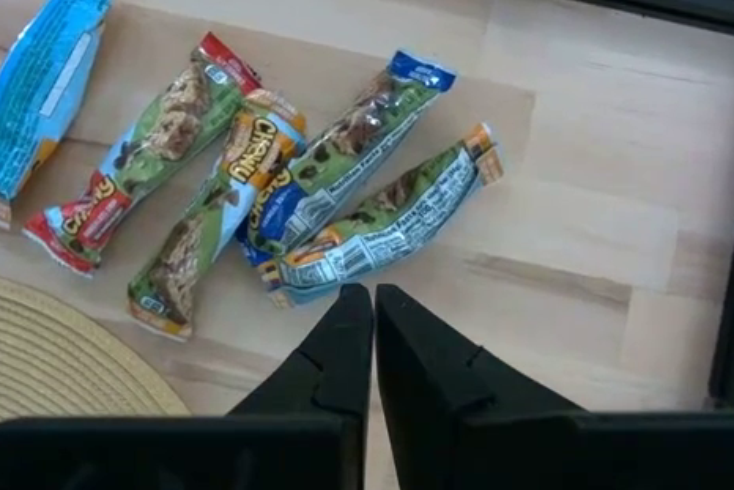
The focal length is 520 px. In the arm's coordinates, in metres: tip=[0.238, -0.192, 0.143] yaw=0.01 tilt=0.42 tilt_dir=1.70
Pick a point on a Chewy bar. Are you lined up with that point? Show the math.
Chewy bar: pixel (186, 117)
Where the gripper would land: (368, 276)
Error right in the image ≈ -0.089 m
Error up in the image ≈ 0.077 m
Image right, in the arm's axes = (cos(yaw), sin(yaw)) = (cos(0.01), sin(0.01)) = (1.000, 0.010)
Image up, in the arm's axes = (-sin(yaw), cos(yaw)) = (-0.010, 1.000)
Move = error right · image right + error up · image up = -0.089 · (1.000, 0.010) + 0.077 · (-0.010, 1.000) = (-0.090, 0.076) m
Target = tip + move = (0.238, -0.192) + (-0.090, 0.076) = (0.148, -0.116) m
Distance to move = √((-0.090)² + 0.076²) = 0.118 m
Lined up (within 0.02 m)? 0.118 ≥ 0.02, so no
